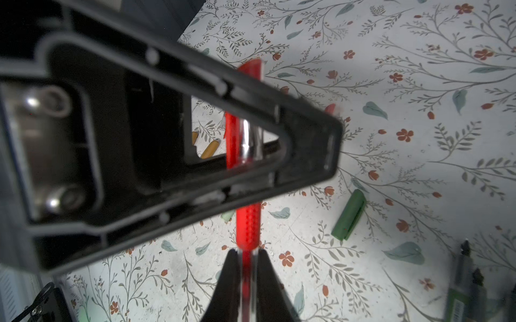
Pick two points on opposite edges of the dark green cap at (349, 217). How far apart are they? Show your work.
Real size ≈ 5.7 cm
Opposite edges: (338, 239), (363, 192)
Size in pixels = √((363 - 338)² + (239 - 192)²) = 53 px
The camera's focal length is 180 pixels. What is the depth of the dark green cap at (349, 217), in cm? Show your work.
Depth = focal length · real size / size in pixels = 180 · 5.7 / 53 = 19.4 cm
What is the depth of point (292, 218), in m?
0.230
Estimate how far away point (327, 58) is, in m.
0.291
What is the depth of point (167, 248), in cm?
27.5
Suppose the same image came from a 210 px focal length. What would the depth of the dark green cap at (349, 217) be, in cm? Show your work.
Depth = focal length · real size / size in pixels = 210 · 5.7 / 53 = 22.6 cm
